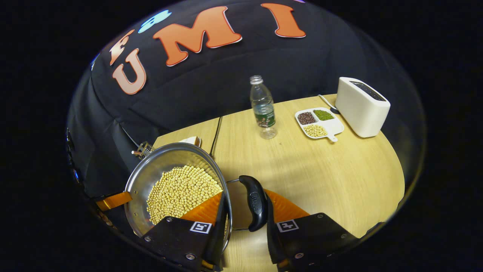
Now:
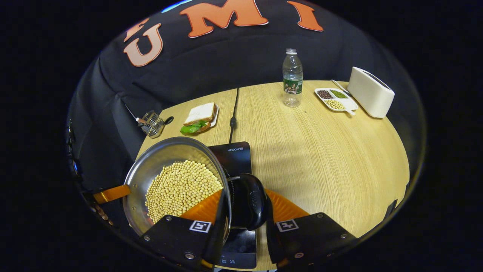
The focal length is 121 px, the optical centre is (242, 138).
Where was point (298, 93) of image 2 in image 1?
[271, 125]
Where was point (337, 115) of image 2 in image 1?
[316, 142]
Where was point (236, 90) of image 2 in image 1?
[218, 119]
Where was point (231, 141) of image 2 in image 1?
hidden
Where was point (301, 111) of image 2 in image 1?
[276, 143]
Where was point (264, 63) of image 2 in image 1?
[244, 88]
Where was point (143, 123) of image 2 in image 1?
[138, 154]
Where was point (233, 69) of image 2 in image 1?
[215, 97]
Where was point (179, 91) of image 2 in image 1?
[169, 119]
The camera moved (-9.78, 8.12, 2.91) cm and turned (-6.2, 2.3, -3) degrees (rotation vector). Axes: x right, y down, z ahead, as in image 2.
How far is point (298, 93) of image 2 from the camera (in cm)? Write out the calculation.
Same point in image 1: (271, 125)
Lens distortion: too large to triangulate
Estimated depth ≈ 32.3 cm
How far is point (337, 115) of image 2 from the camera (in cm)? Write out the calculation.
Same point in image 1: (316, 142)
Lens distortion: too large to triangulate
Estimated depth ≈ 30.3 cm
